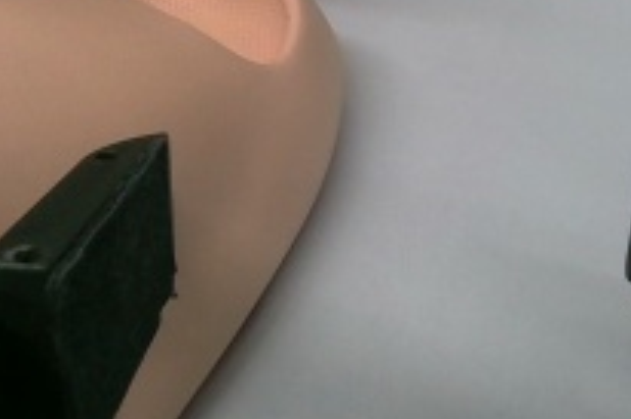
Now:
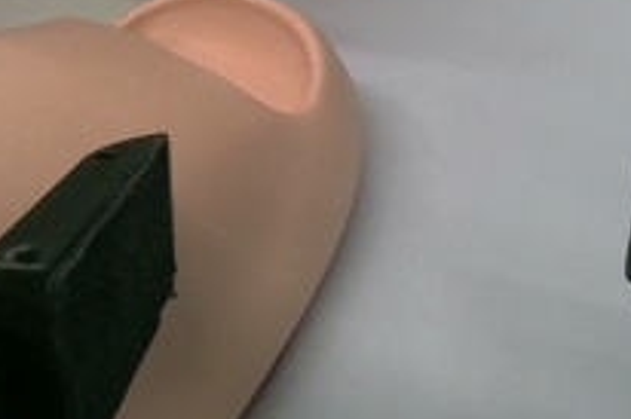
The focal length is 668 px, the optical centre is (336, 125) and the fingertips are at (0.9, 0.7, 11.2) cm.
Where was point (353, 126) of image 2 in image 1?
[333, 79]
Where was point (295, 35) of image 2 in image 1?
out of view
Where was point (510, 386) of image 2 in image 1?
[495, 354]
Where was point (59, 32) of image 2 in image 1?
out of view
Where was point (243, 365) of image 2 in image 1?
[215, 320]
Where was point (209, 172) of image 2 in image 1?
[179, 123]
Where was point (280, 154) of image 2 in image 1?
[254, 105]
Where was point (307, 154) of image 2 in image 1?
[283, 106]
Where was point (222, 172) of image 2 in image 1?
[192, 123]
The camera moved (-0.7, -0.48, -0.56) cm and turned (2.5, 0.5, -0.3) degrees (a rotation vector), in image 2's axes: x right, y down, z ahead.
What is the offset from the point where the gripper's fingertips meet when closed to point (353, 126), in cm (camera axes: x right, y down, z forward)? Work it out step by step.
In image 1: (333, 79)
Lens distortion: small
With the camera's turn undone = (333, 79) rotated by (-2.5, -0.5, 0.3) degrees = (327, 108)
Disparity in x = 327 - 353 = -26 px
Pixels from centre = 327 - 336 = -9 px
Depth = (focal length * move right - pixels from centre * move ahead) / disparity = (668 * (-0.7) - (-9) * (-0.56)) / (-26) = (-467.6 - 5.04) / (-26) = -472.64 / (-26) = 18.2 cm
Right of the camera = (x - centre x) * depth / focal length = (353 - 336) * 18.2 / 668 = 0.5 cm
Down from the camera = (y - centre y) * depth / focal length = (126 - 125) * 18.2 / 668 = 0.0 cm
Offset = (right, down, depth) - fingertips = (0.5, 0.0, 18.2) - (0.9, 0.7, 11.2) = (-0.4, -0.7, 7.0) cm
Between the fingers? no
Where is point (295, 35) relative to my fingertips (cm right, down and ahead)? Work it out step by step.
In image 1: out of view, so can't triangulate
Estimated depth ~ 19.7 cm
Right of the camera = (x - centre x) * depth / focal length = (295 - 336) * 19.7 / 668 = -1.2 cm
Down from the camera = (y - centre y) * depth / focal length = (35 - 125) * 19.7 / 668 = -2.7 cm
Offset = (right, down, depth) - fingertips = (-1.2, -2.7, 19.7) - (0.9, 0.7, 11.2) = (-2.1, -3.4, 8.5) cm
Between the fingers? no
